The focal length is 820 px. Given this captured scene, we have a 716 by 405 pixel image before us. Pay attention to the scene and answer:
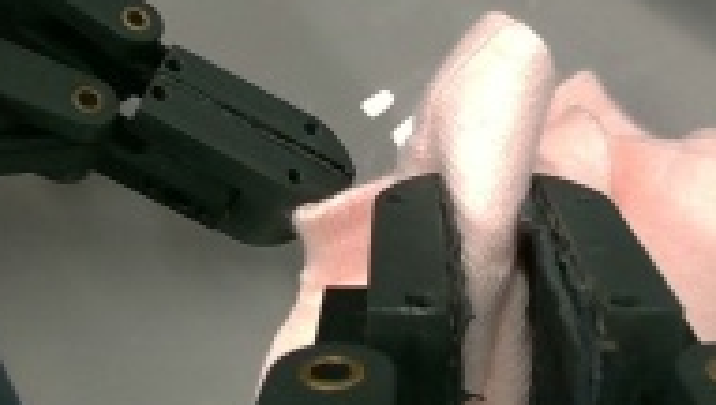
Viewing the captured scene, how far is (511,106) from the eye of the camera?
0.096 meters

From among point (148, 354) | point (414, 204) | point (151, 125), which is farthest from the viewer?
point (148, 354)

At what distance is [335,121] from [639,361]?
12.6 cm

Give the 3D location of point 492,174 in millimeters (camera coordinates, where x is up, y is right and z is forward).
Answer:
(3, 16, 96)

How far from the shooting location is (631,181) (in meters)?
0.106

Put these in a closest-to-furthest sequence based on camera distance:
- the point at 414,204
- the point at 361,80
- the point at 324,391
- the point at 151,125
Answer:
the point at 324,391, the point at 414,204, the point at 151,125, the point at 361,80

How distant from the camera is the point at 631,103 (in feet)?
0.554

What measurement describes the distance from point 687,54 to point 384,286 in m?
0.121

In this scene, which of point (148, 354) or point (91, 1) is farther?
point (148, 354)

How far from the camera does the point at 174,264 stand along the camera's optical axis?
0.181 metres

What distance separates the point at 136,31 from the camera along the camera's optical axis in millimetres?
145

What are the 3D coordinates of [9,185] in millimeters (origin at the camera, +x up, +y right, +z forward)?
(4, -85, 206)

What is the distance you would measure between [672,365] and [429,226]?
3.1 cm

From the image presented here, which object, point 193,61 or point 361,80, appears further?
point 361,80

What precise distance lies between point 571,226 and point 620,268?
0.010 m

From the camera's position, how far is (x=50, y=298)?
185 millimetres

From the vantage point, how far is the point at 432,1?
0.652 ft

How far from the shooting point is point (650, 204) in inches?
4.09

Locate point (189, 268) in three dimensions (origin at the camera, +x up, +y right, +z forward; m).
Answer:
(-0.014, -0.036, 0.179)

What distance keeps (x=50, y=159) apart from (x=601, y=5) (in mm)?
123

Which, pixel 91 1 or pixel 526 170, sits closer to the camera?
pixel 526 170

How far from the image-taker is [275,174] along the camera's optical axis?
14.4cm
